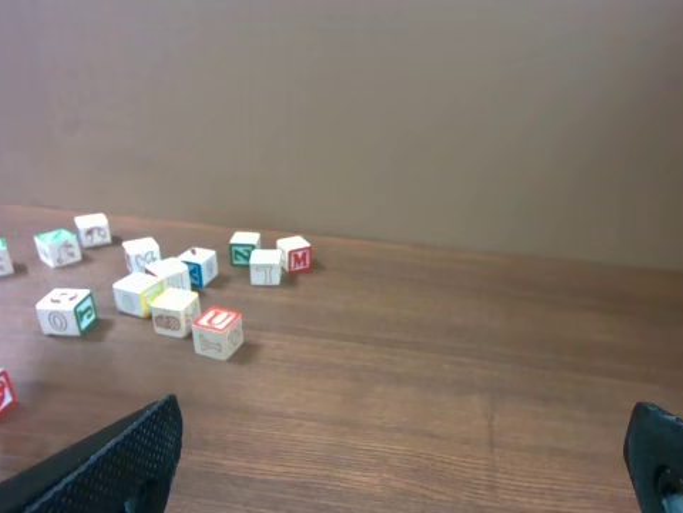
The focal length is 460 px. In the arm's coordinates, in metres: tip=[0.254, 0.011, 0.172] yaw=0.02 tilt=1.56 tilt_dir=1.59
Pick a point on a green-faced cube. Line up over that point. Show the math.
Green-faced cube: pixel (64, 308)
Going straight down, the gripper lands: below the image
Gap right in the image ≈ -0.274 m
Gap up in the image ≈ 0.255 m
Image right, in the arm's axes = (cos(yaw), sin(yaw)) = (cos(0.02), sin(0.02)) = (1.000, 0.020)
Image up, in the arm's axes = (-sin(yaw), cos(yaw)) = (-0.020, 1.000)
Move = gap right * image right + gap up * image up = -0.274 * (1.000, 0.020) + 0.255 * (-0.020, 1.000) = (-0.279, 0.250) m
Target = tip + move = (0.254, 0.011) + (-0.279, 0.250) = (-0.025, 0.261) m
Length of the move = sqrt((-0.279)^2 + 0.250^2) = 0.375 m
Already lined up (within 0.02 m)? 0.375 >= 0.02, so no
